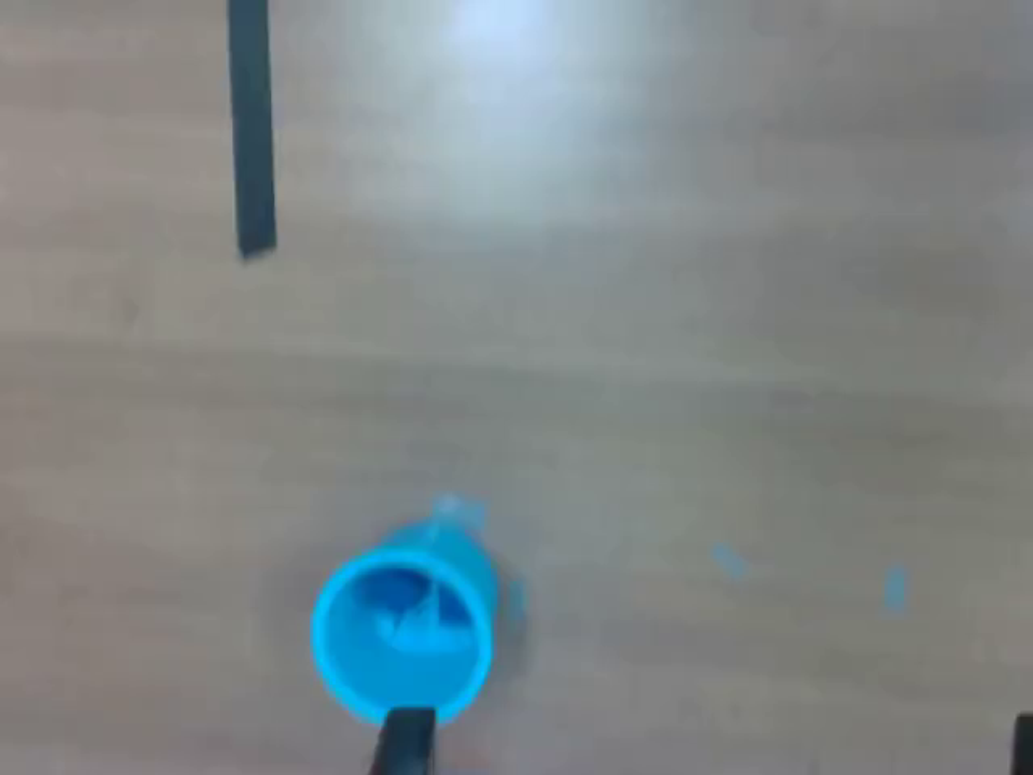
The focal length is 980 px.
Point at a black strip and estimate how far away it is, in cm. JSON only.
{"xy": [242, 33], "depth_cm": 54.5}
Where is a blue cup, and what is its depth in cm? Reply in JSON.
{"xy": [404, 617], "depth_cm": 60.0}
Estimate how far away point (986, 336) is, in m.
0.523
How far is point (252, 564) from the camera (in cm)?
61.6
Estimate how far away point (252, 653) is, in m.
0.630
